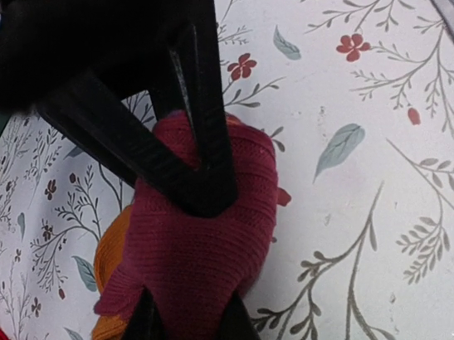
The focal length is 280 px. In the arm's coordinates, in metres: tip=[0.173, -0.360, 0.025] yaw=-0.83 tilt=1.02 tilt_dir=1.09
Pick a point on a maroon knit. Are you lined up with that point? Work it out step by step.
Maroon knit: pixel (191, 260)
Going straight down, the gripper lands at: (215, 294)
Gap right in the picture ~ 0.014 m (measured in the arm's xy plane; from this camera angle, the point appears left of the landing spot)
Gap up in the picture ~ 0.011 m
Picture right, in the arm's axes = (cos(yaw), sin(yaw)) = (cos(-0.83), sin(-0.83)) = (0.675, -0.738)
Picture up, in the arm's axes = (-sin(yaw), cos(yaw)) = (0.738, 0.675)
Move = gap right * picture right + gap up * picture up = 0.014 * (0.675, -0.738) + 0.011 * (0.738, 0.675) = (0.018, -0.003) m
Target = tip + move = (0.173, -0.360) + (0.018, -0.003) = (0.191, -0.363) m
Distance to move = sqrt(0.018**2 + (-0.003)**2) = 0.018 m
Lined up (within 0.02 m)? 0.018 < 0.02, so yes
